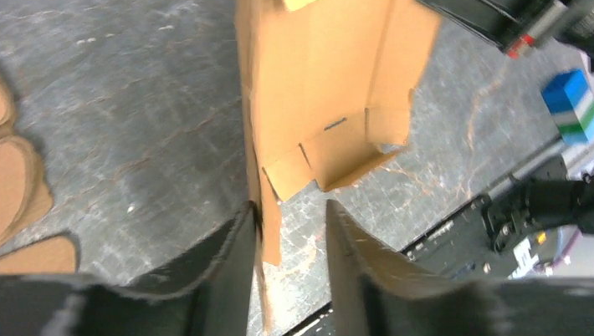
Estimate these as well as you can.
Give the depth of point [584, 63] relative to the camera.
61.2cm
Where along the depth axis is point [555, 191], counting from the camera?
45.7cm
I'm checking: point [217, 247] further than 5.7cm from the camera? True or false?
true
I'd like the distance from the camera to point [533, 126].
52.9cm
